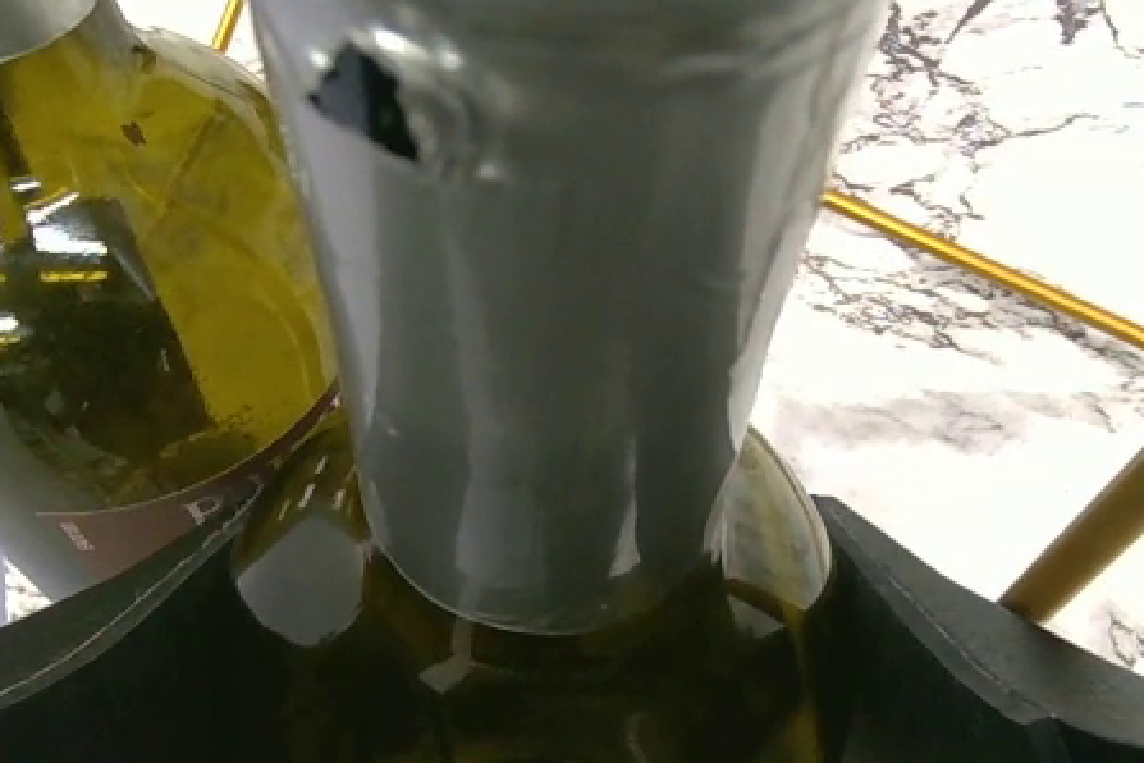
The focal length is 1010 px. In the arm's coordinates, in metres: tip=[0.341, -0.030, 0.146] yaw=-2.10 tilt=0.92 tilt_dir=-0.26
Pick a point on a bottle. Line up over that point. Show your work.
Bottle: at (60, 280)
Where the gripper would land: (543, 521)
Gap right in the picture ≈ -0.039 m
Gap up in the picture ≈ 0.031 m
Picture right, in the arm's axes = (cos(yaw), sin(yaw)) = (cos(-2.10), sin(-2.10)) = (-0.505, -0.863)
Picture up, in the arm's axes = (-sin(yaw), cos(yaw)) = (0.863, -0.505)
Move = gap right · picture right + gap up · picture up = -0.039 · (-0.505, -0.863) + 0.031 · (0.863, -0.505) = (0.046, 0.018) m
Goal = tip + move = (0.341, -0.030) + (0.046, 0.018) = (0.387, -0.012) m
Length of the move = √(0.046² + 0.018²) = 0.049 m
Lined up before moving (within 0.02 m)? 0.049 ≥ 0.02, so no
